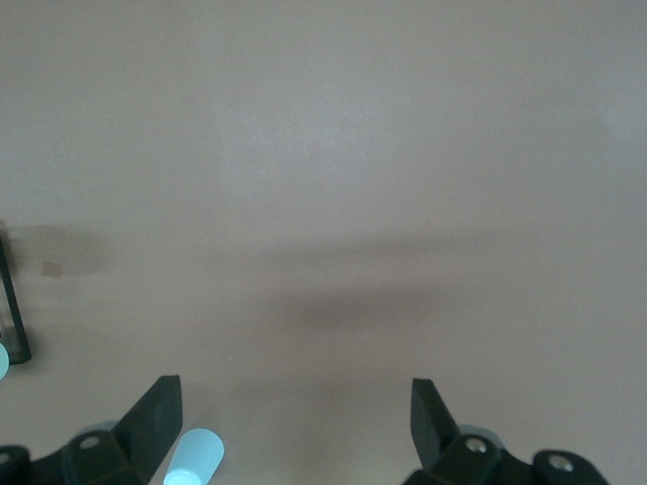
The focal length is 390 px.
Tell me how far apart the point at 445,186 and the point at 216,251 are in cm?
34.8

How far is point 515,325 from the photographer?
59.5cm

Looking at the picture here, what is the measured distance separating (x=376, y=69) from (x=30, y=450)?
813mm

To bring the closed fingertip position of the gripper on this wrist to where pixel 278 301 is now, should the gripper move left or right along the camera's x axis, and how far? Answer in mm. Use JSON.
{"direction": "left", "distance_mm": 61}

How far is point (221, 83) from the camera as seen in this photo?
1.788 feet

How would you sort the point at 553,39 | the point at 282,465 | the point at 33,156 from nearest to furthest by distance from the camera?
the point at 553,39, the point at 33,156, the point at 282,465

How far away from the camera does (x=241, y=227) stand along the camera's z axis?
578 mm

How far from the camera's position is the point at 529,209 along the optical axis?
566 mm

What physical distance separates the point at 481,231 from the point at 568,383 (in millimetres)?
284

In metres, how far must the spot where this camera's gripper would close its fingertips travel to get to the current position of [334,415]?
0.509

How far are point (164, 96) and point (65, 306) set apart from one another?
357mm

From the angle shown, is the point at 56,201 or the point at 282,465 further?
the point at 282,465

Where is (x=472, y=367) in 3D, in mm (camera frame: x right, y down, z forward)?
(228, 192, 607)

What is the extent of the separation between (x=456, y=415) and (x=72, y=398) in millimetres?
619

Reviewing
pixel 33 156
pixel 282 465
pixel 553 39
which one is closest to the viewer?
pixel 553 39

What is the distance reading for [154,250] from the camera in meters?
0.585

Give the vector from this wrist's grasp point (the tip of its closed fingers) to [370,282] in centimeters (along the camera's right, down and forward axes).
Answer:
(7.7, -0.2, 42.4)

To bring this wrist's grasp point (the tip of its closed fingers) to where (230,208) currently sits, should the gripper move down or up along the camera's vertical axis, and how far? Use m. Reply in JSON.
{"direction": "up", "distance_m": 0.112}

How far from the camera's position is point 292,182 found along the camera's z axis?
56.6 cm

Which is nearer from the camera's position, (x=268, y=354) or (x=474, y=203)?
(x=474, y=203)

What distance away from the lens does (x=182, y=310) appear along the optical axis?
1.968 ft

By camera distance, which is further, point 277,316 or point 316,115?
point 277,316

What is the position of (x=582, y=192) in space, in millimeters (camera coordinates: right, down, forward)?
(371, -75, 560)

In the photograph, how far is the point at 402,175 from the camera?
0.561m

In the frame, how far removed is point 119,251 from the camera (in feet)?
1.924

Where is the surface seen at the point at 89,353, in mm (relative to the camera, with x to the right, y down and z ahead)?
(-374, 173, 614)

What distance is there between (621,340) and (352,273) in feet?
1.401
